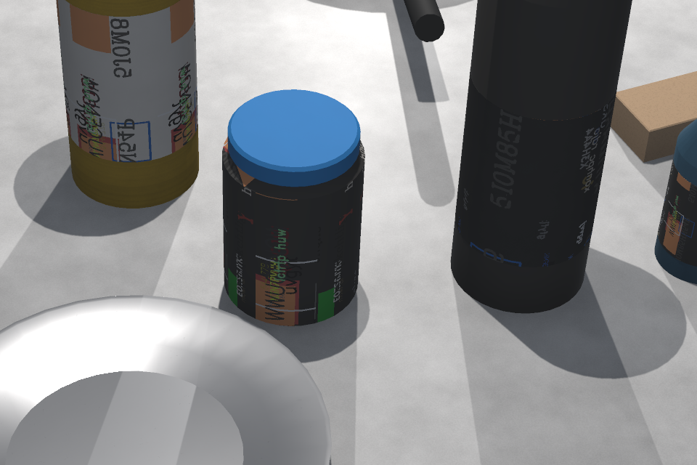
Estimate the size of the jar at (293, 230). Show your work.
True size: about 14.7 cm
Edges: (293, 89), (293, 325)
Size in pixels = 325 - 89 = 236 px
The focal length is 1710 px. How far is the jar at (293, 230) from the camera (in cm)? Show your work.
Depth = focal length * true size / size in pixels = 1710 * 14.7 / 236 = 106.5 cm
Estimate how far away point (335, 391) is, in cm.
103.2
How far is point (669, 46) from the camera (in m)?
1.32
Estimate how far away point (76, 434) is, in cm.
99.4
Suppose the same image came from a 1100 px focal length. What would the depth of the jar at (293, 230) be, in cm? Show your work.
Depth = focal length * true size / size in pixels = 1100 * 14.7 / 236 = 68.5 cm
